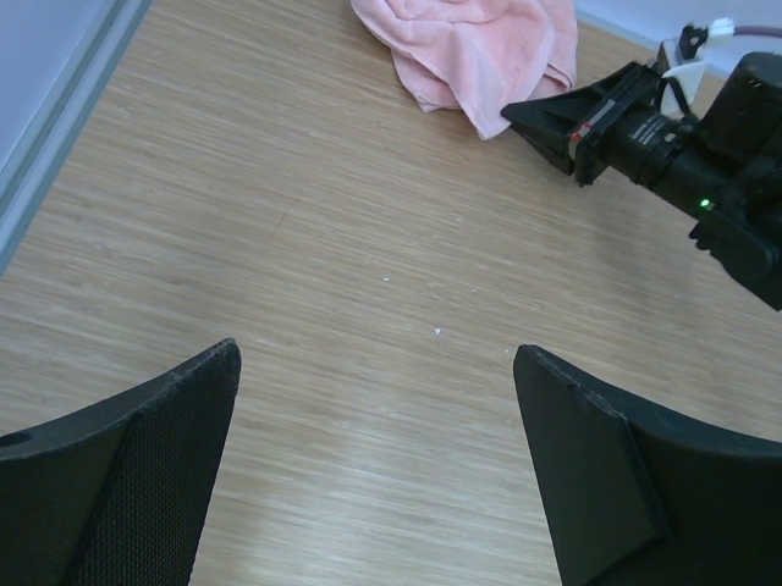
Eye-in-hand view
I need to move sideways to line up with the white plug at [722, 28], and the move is 28.3 centimetres right.
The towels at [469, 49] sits 39.7 centimetres from the gripper's fingertips.
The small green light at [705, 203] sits 33.7 centimetres from the gripper's fingertips.
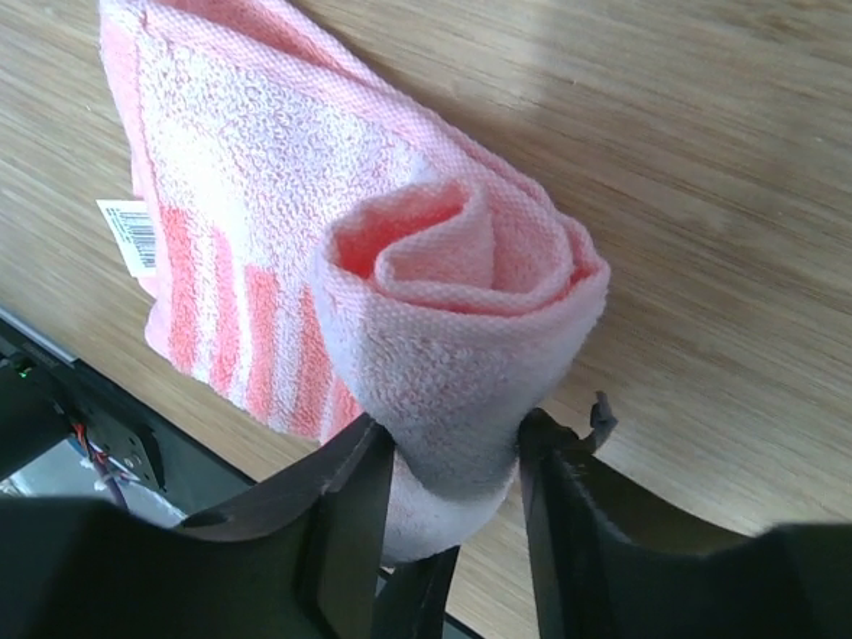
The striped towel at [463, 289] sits 5.4 centimetres from the gripper's fingertips.
